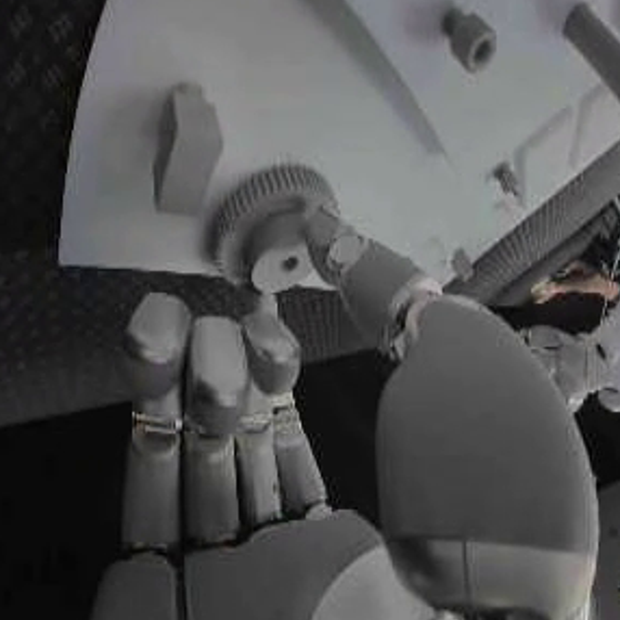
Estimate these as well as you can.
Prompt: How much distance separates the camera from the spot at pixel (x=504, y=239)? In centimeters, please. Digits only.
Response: 32.8

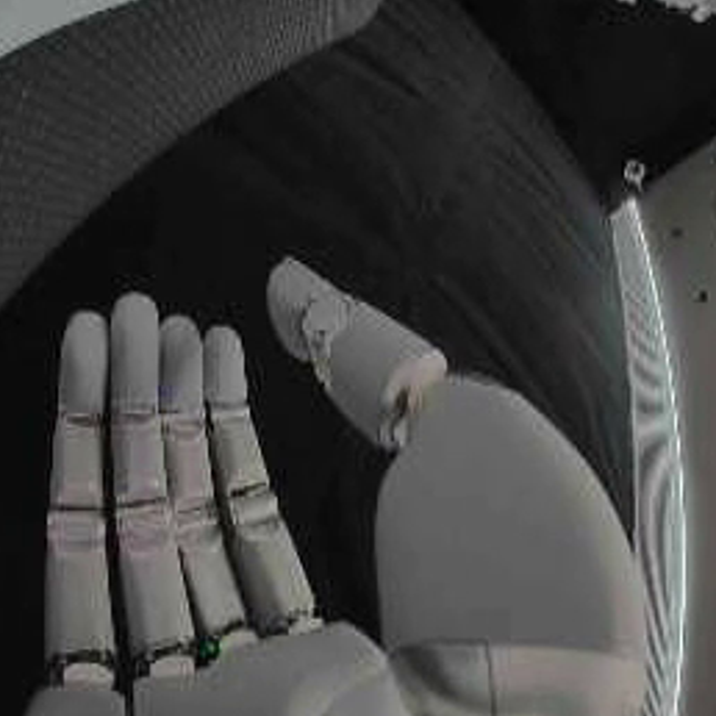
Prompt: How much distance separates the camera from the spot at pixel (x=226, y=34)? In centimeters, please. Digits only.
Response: 27.5

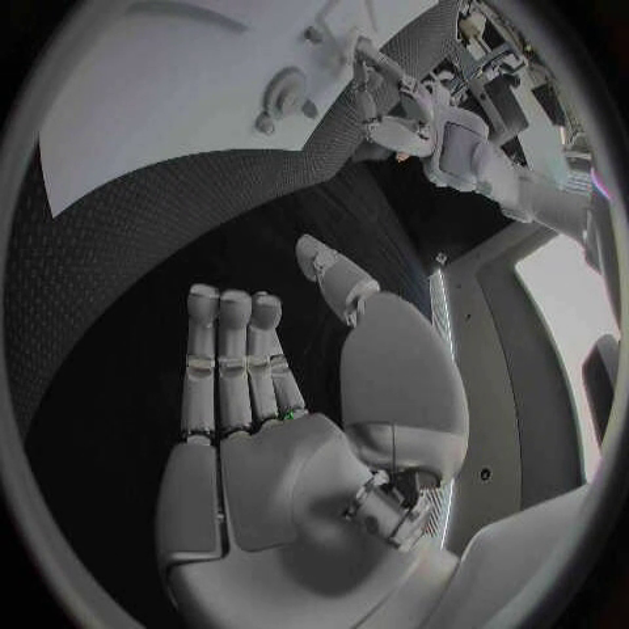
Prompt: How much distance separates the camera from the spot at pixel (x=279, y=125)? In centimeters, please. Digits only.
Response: 20.1

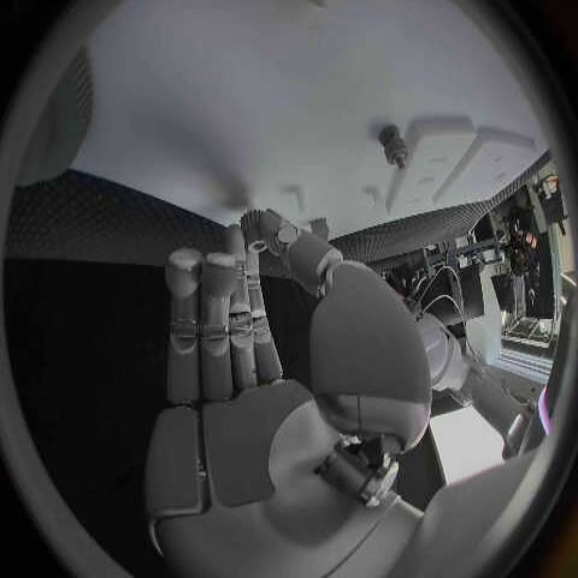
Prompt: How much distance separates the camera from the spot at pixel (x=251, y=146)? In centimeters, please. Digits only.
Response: 7.4

